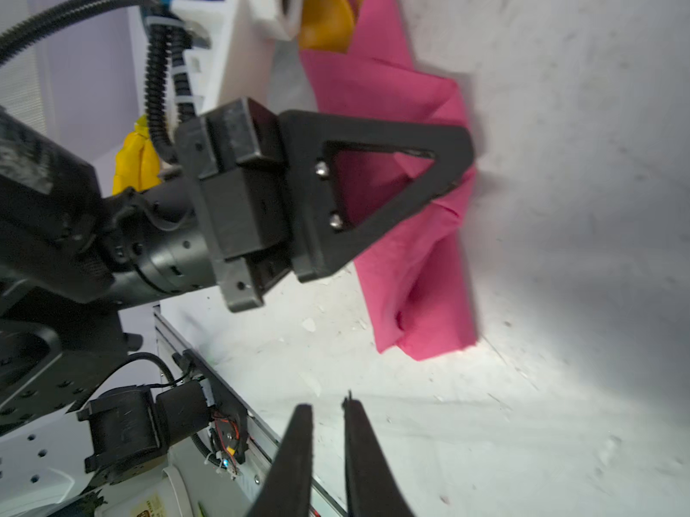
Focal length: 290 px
Prompt: Can you estimate how far the roll at 417,250 is from the spot at 171,332?
Response: 550 mm

Prompt: farther from camera: the roll at 417,250 or the spot at 230,285?
Response: the roll at 417,250

Prompt: how far the spot at 421,400 from the spot at 264,432
Response: 222 mm

Prompt: Determine whether the spot at 421,400 or the spot at 472,320 is closer to the camera.
Response: the spot at 472,320

Prompt: Is it the spot at 171,332 or the spot at 581,35 that's farther from the camera?
Response: the spot at 171,332

Prompt: What is the distance between the camera and the spot at 264,432?
Response: 314 mm

Prompt: Could you estimate how far the spot at 10,250 is from the camera?
Response: 90 mm

Prompt: Compute the norm of the vector from the spot at 230,285 to the spot at 581,35.
Response: 141 mm

